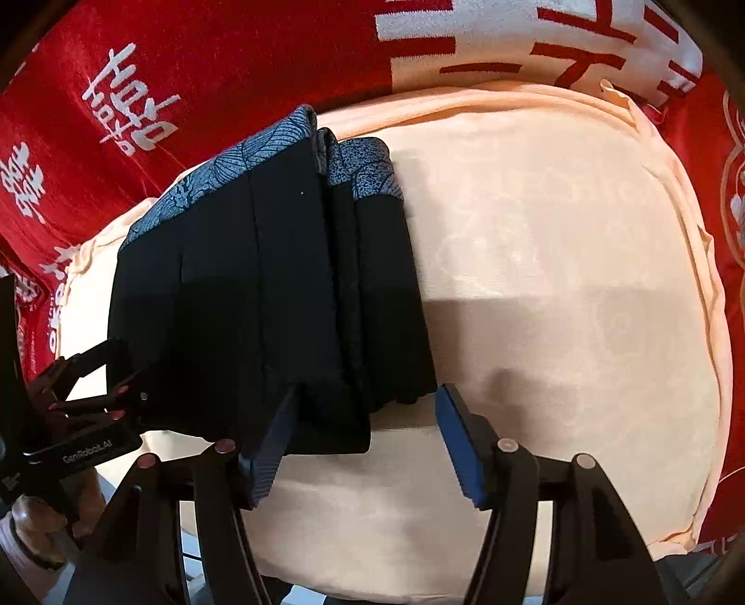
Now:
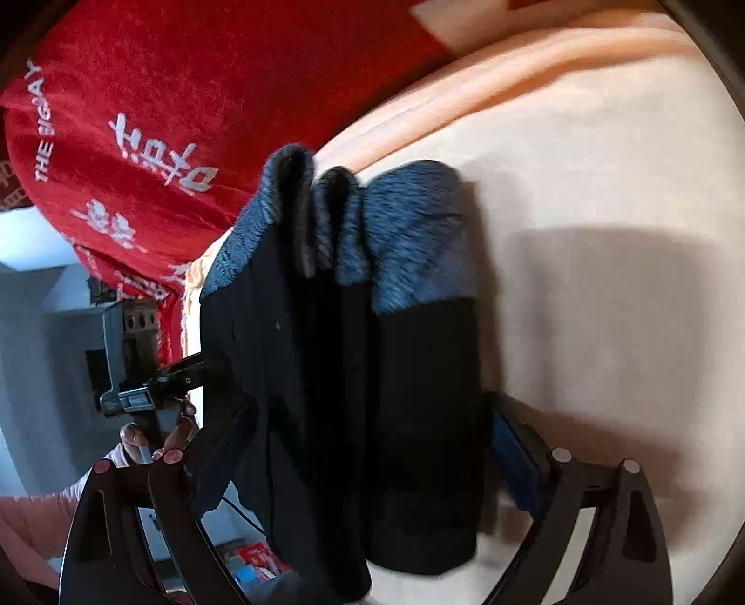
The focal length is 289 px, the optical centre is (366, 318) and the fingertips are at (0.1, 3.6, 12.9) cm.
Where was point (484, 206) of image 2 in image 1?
[400, 174]
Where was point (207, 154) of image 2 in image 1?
[183, 110]
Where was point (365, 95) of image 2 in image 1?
[324, 101]
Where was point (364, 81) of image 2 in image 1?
[328, 90]
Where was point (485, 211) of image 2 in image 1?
[401, 178]
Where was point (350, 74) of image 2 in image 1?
[321, 81]
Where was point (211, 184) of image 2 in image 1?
[157, 144]
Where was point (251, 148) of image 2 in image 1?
[223, 117]
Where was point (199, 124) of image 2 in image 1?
[197, 80]
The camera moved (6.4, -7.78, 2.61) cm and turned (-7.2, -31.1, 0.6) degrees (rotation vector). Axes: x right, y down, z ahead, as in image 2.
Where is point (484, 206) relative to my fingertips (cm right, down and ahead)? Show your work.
In image 1: (400, 174)
Lens distortion: too large to triangulate
Depth by eye ≈ 11.0 cm
Right of the camera ≈ 5.1 cm
Down from the camera ≈ -4.8 cm
Offset = (right, down, depth) - fingertips = (5.1, -4.8, 11.0) - (0.1, 3.6, 12.9) = (5.0, -8.4, -1.9) cm
If I closed now, would that point be between the fingertips? no
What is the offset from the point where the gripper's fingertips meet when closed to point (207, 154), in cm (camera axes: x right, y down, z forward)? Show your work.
In image 1: (183, 110)
Lens distortion: too large to triangulate
Depth by eye ≈ 18.1 cm
Right of the camera ≈ -13.0 cm
Down from the camera ≈ -13.4 cm
Offset = (right, down, depth) - fingertips = (-13.0, -13.4, 18.1) - (0.1, 3.6, 12.9) = (-13.1, -17.0, 5.2) cm
If I closed now, would that point be between the fingertips? no
